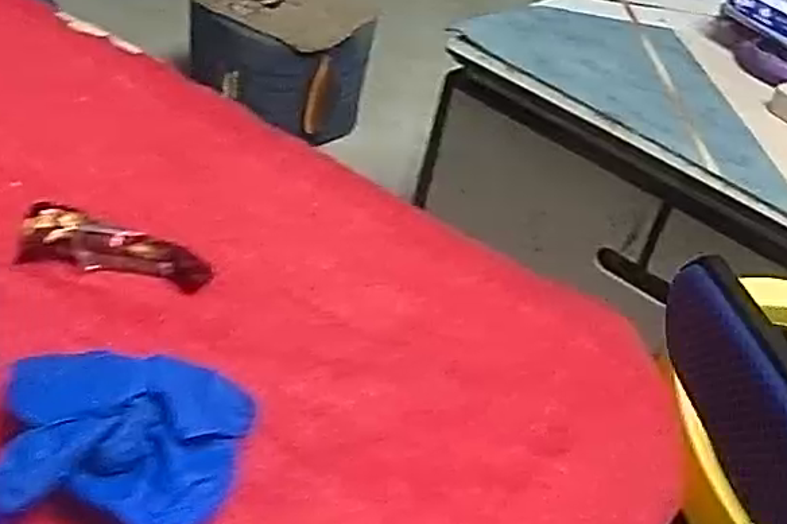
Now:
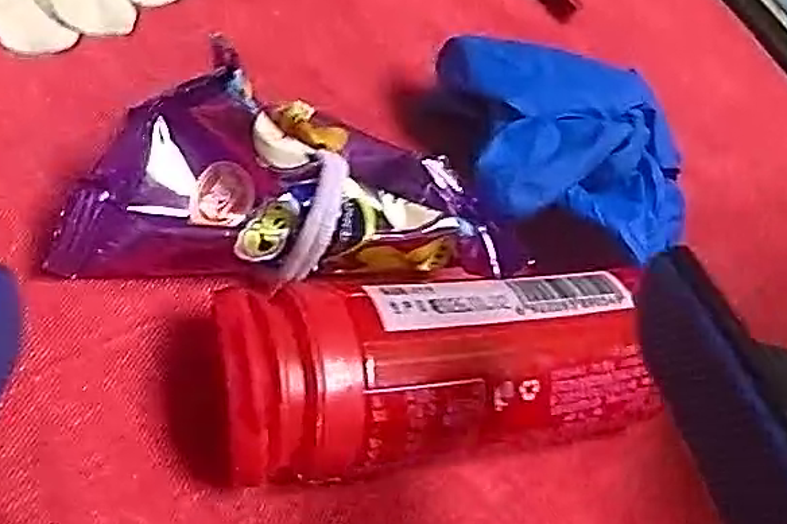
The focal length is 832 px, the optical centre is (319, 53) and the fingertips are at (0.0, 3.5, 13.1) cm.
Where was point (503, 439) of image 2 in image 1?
out of view
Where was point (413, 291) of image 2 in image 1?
out of view
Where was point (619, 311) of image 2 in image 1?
out of view
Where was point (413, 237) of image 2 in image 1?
out of view
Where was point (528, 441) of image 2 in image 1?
out of view
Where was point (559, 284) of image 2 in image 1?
out of view
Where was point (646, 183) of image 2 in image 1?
[157, 459]
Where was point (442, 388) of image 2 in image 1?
out of view
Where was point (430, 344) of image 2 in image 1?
out of view
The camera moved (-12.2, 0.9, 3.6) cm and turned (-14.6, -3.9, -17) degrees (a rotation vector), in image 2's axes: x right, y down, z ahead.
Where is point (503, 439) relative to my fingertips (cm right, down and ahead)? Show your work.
In image 1: out of view, so can't triangulate
Depth by eye ~ 13.4 cm
Right of the camera ~ 3.3 cm
Down from the camera ~ 6.9 cm
From the fingertips = (right, down, depth) - fingertips = (3.3, 6.9, 13.4) - (0.0, 3.5, 13.1) = (3.3, 3.4, 0.3) cm
If I closed now, would that point be between the fingertips? no
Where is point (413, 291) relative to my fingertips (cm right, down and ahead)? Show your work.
In image 1: out of view, so can't triangulate
Depth by eye ~ 14.0 cm
Right of the camera = (x - centre x) * depth / focal length = (413 - 319) * 14.0 / 832 = 1.6 cm
Down from the camera = (y - centre y) * depth / focal length = (291 - 53) * 14.0 / 832 = 4.0 cm
From the fingertips = (right, down, depth) - fingertips = (1.6, 4.0, 14.0) - (0.0, 3.5, 13.1) = (1.6, 0.5, 0.9) cm
If I closed now, would that point be between the fingertips? maybe
